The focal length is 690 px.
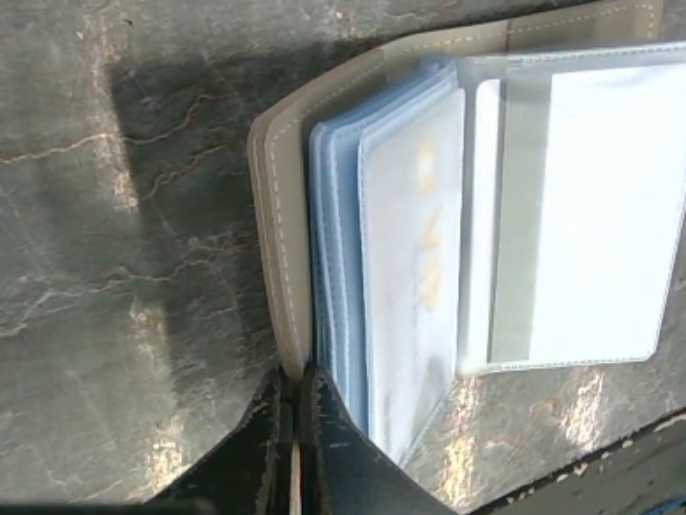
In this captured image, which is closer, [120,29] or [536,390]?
[120,29]

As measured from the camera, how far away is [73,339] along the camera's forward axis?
0.150 meters

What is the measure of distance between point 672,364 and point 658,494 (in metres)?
0.089

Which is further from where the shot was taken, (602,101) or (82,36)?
(602,101)

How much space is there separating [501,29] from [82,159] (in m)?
0.112

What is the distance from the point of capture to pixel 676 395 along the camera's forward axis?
1.081ft

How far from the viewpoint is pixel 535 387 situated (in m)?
0.259

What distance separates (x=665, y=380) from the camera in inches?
12.48

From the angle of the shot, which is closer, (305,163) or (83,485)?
(305,163)

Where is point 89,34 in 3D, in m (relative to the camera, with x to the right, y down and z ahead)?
(-0.048, -0.042, 0.131)

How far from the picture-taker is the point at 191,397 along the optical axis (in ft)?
0.567

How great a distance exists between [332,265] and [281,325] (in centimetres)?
1.5

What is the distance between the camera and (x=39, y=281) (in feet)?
0.462

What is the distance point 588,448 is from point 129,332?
222mm

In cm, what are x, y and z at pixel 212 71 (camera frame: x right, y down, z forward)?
(-2.8, -3.9, 14.7)

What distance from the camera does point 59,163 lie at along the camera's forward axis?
135mm

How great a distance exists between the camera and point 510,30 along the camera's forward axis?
0.613 ft
